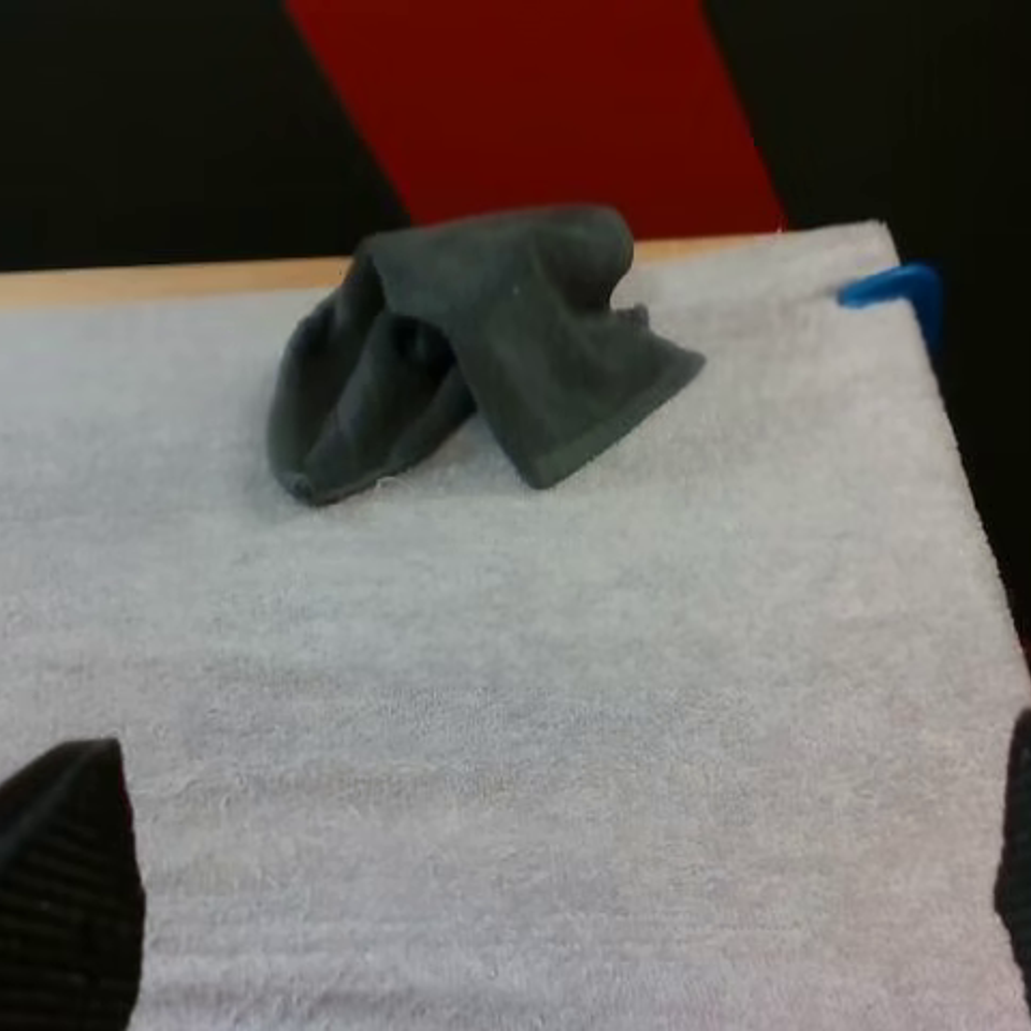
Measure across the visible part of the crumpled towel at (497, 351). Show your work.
True size ≈ 20.0 cm
Edge pixels: (280, 368), (665, 339)
Apparent size = sqrt((665 - 280)^2 + (368 - 339)^2) = 386 px
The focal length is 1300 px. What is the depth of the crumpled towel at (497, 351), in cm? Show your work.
Depth = focal length * true size / apparent size = 1300 * 20.0 / 386 = 67.4 cm
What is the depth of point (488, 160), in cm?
94.4
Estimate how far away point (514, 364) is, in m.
0.620
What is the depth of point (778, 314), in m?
0.701
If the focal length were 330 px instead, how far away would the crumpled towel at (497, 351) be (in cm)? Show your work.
Depth = focal length * true size / apparent size = 330 * 20.0 / 386 = 17.1 cm
